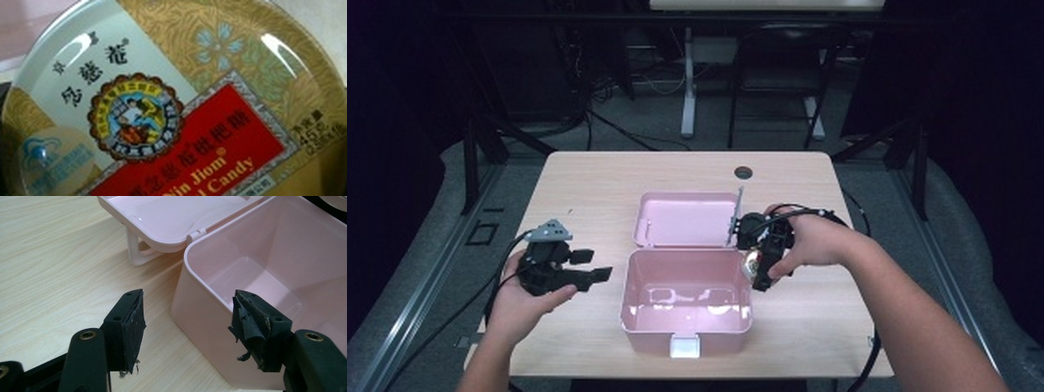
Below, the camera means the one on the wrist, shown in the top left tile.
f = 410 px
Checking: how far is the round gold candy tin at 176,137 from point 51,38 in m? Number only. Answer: 0.027
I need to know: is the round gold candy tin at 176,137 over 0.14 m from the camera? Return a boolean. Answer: false
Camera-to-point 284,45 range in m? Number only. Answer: 0.068
